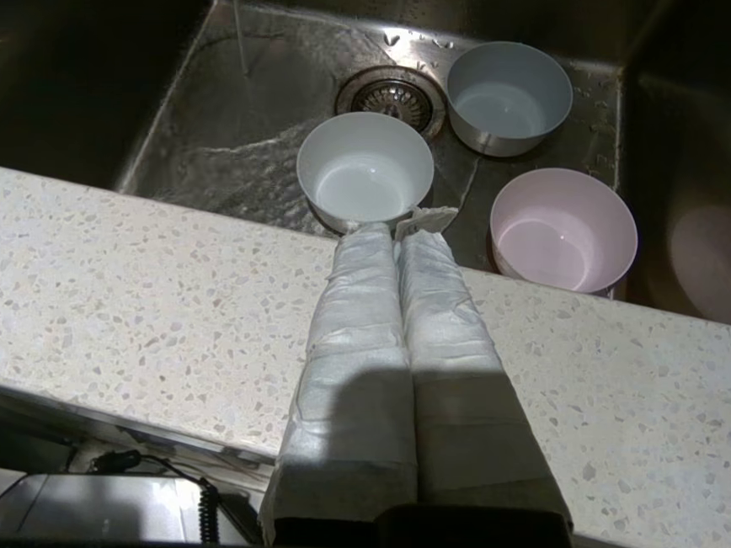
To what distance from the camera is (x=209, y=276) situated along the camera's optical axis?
22.9cm

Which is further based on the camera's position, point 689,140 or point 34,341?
point 689,140

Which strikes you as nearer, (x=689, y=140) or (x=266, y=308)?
(x=266, y=308)

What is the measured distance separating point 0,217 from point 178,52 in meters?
0.416

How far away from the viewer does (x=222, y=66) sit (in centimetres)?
59.4

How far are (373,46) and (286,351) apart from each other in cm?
48.9

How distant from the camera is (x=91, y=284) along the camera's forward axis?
0.226 m

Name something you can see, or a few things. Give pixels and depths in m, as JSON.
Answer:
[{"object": "white bowl", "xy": [365, 169], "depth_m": 0.536}]

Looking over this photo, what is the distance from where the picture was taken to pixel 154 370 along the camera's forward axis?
0.702 ft

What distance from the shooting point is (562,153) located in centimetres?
57.9

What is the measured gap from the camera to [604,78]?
2.019 ft

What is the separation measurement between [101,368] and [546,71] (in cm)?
52.7

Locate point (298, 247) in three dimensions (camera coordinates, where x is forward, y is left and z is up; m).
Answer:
(0.236, 0.030, 0.011)

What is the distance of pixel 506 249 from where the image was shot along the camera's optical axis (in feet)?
1.711

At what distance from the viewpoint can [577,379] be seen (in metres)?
0.221

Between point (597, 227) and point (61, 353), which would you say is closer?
point (61, 353)

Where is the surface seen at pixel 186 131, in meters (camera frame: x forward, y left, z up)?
(0.559, 0.190, 0.150)

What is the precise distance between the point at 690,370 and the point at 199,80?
54.4 cm
